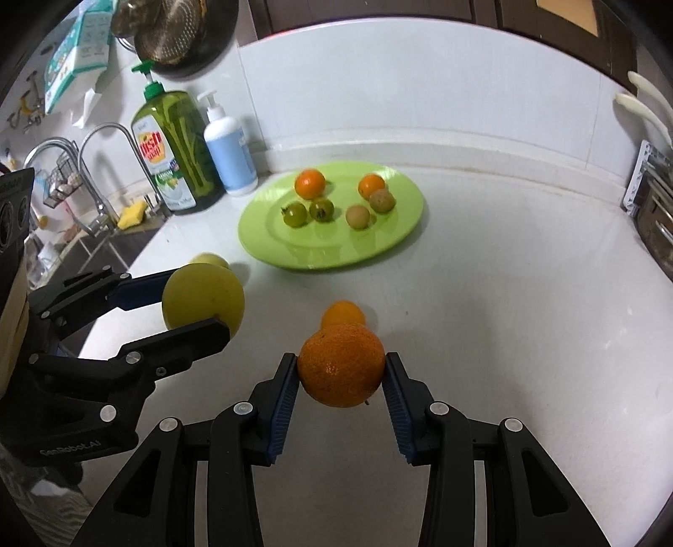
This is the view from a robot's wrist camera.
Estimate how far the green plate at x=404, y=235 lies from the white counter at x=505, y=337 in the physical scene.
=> 0.13 meters.
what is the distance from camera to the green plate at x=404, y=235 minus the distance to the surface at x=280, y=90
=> -0.08 meters.
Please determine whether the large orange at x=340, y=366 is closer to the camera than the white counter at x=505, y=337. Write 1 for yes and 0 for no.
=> 1
